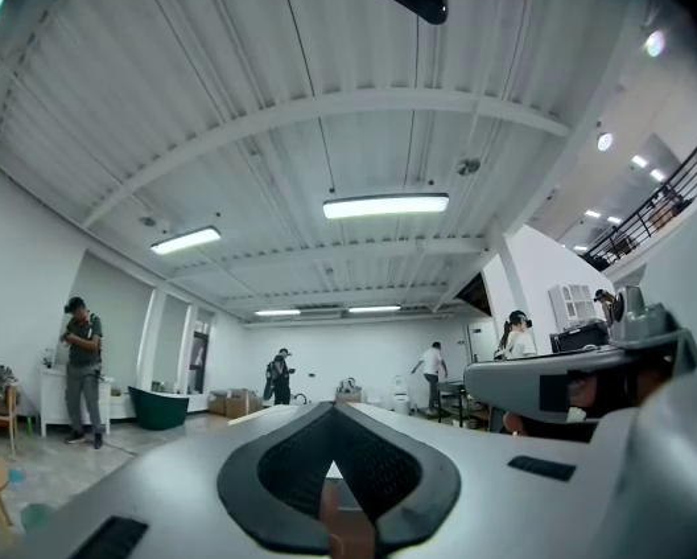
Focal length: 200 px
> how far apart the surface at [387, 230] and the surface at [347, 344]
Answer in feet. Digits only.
12
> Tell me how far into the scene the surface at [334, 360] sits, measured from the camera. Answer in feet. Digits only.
17
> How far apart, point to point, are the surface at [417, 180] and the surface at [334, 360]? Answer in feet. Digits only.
15
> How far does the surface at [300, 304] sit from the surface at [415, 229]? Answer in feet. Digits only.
11
